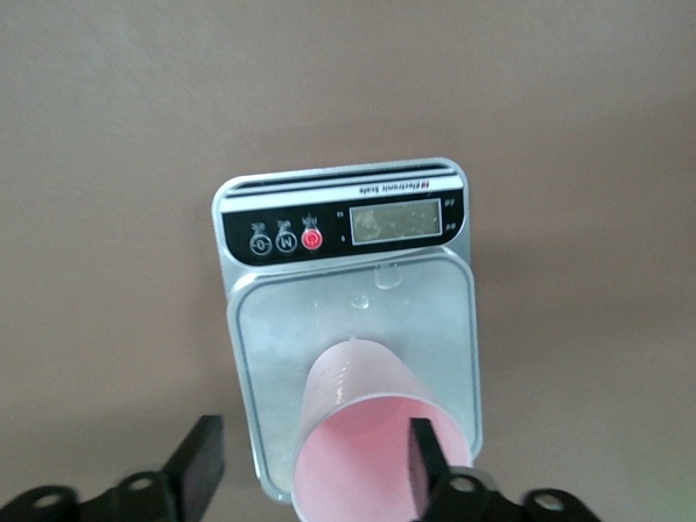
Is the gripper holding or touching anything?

The fingers are spread apart rather than closed on anything, though the right one overlaps the opening of the pink cup and may be touching it.

nearer the camera? the pink cup near [370, 450] or the spot at pixel [514, 336]

Going with the pink cup near [370, 450].

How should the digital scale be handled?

Keep it level and avoid pressing hard on its platform or getting its display wet.

How far apart, point to point, are the kitchen scale near [352, 298] and the pink cup near [370, 450] in centimeters?

I get 8.0 cm.

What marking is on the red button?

It has a white power symbol on it.

which is nearer, the spot at pixel [689, 190] or the spot at pixel [401, 367]

Going with the spot at pixel [401, 367].

